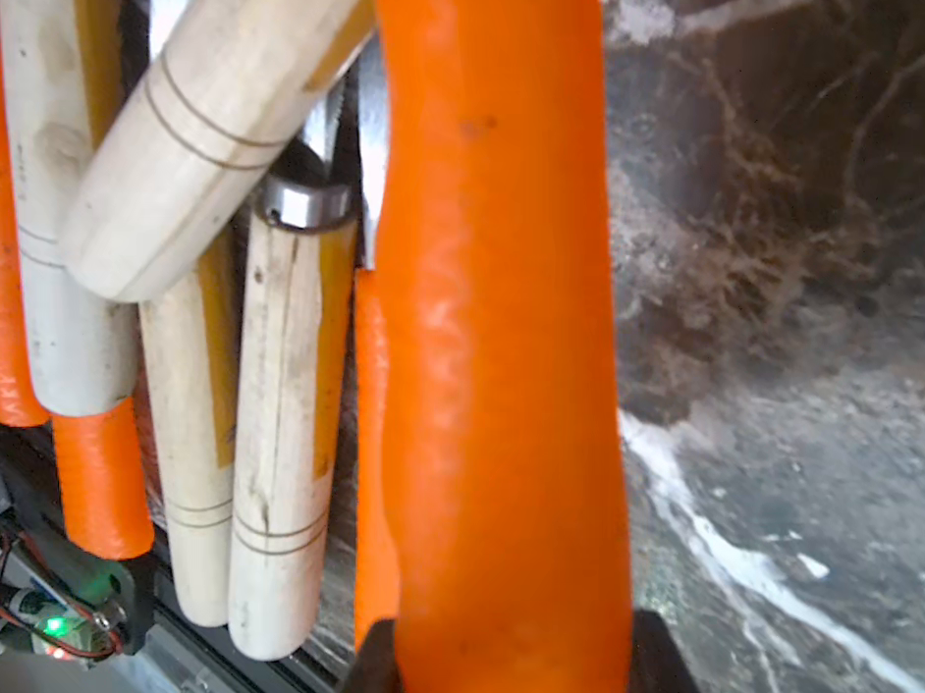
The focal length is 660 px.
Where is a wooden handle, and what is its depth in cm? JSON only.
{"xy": [300, 264], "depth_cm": 13.3}
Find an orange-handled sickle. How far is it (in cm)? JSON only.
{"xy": [98, 444], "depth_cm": 20.6}
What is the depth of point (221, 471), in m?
0.18
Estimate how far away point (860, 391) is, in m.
0.11
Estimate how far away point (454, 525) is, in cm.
6.7
